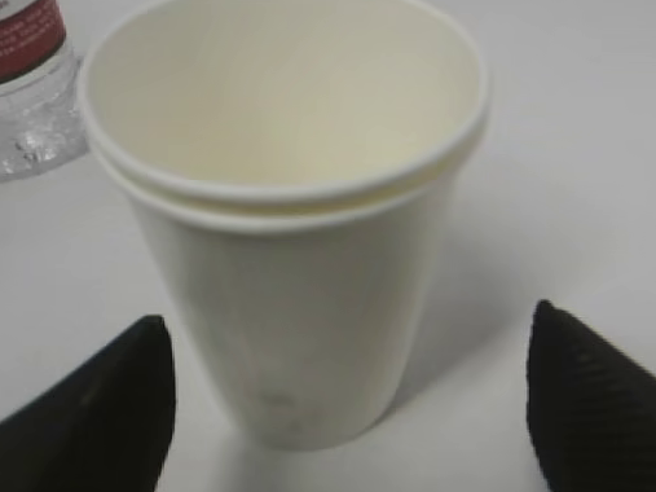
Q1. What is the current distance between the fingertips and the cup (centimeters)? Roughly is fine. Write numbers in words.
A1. Six centimetres.

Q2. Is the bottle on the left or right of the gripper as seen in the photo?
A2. Left.

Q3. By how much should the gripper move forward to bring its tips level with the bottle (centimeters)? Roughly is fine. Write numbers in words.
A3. Eleven centimetres.

